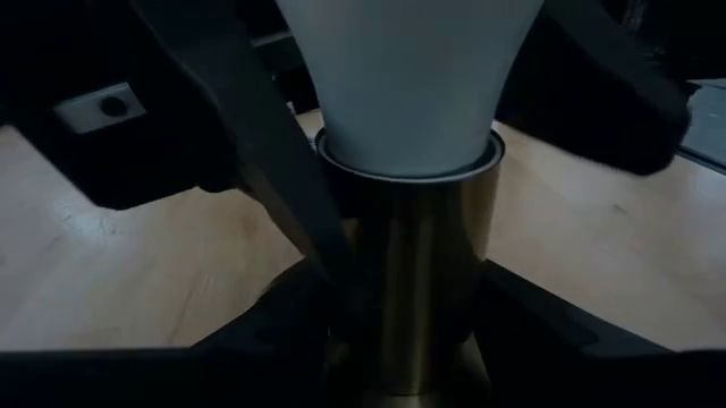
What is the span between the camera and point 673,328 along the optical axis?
124mm

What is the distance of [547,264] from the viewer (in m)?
0.151

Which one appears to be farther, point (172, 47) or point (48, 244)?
point (48, 244)

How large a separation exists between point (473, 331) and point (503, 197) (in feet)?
0.379

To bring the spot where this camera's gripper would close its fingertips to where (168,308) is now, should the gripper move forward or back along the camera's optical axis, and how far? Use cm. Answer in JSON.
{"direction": "forward", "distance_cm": 2.4}

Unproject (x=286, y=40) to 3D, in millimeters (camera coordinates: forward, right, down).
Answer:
(120, -26, -55)

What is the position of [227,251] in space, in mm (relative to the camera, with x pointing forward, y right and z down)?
(163, -62, 20)

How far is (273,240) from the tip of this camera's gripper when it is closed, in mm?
78

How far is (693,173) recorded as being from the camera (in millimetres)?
218

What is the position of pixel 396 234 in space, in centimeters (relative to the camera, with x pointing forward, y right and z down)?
(7.2, 0.6, 0.5)

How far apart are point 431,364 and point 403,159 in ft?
0.186

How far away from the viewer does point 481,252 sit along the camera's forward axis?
83 millimetres

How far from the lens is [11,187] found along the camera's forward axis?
21.6 centimetres

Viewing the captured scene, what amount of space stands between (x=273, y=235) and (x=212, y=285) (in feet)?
0.122

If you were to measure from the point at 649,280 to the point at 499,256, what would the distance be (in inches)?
2.24

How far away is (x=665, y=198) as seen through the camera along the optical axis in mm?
194

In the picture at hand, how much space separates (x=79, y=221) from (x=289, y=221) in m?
0.180

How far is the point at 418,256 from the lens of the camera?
7.5cm

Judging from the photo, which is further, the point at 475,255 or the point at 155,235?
the point at 155,235

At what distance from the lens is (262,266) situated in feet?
0.504

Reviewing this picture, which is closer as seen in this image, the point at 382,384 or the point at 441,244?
the point at 441,244

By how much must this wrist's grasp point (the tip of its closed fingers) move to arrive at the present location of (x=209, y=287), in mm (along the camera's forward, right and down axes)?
(34, -72, 13)

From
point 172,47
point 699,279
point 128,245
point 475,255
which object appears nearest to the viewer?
point 172,47

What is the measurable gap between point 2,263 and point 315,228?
17.8 centimetres

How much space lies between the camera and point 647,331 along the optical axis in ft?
0.401

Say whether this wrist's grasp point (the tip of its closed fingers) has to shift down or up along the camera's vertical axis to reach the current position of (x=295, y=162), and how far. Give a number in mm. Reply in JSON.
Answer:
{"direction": "up", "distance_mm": 26}

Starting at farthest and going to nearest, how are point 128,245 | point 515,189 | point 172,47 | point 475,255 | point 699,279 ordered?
point 515,189, point 128,245, point 699,279, point 475,255, point 172,47
